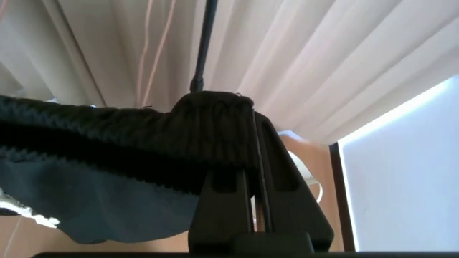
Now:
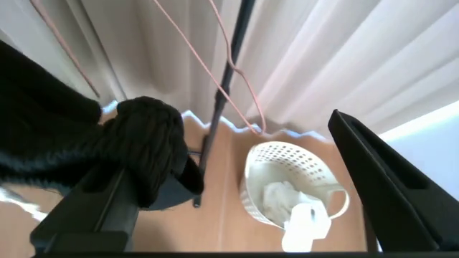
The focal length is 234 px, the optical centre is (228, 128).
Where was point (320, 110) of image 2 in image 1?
[293, 110]
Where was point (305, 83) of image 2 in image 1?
[277, 83]
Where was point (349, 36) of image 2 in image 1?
[312, 36]
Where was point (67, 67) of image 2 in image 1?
[38, 70]
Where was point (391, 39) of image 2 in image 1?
[349, 39]
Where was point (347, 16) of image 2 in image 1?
[308, 18]
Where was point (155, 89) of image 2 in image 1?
[131, 93]
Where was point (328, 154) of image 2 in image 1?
[304, 153]
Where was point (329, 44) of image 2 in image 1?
[295, 44]
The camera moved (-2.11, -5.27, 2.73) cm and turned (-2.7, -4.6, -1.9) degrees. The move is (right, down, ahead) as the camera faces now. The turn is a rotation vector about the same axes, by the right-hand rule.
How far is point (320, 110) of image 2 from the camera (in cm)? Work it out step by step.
Same point in image 1: (293, 110)
Lens distortion: small
Without the rotation = (293, 110) rotated by (2.7, 4.6, 1.9) degrees = (315, 101)
Parallax in y = 101 - 110 = -9 px, too small to triangulate
Depth ~ 126.5 cm
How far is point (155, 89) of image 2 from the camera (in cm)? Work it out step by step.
Same point in image 1: (131, 93)
Lens distortion: small
Without the rotation = (131, 93) rotated by (2.7, 4.6, 1.9) degrees = (153, 80)
Parallax in y = 80 - 89 = -9 px, too small to triangulate
Depth ~ 115.2 cm
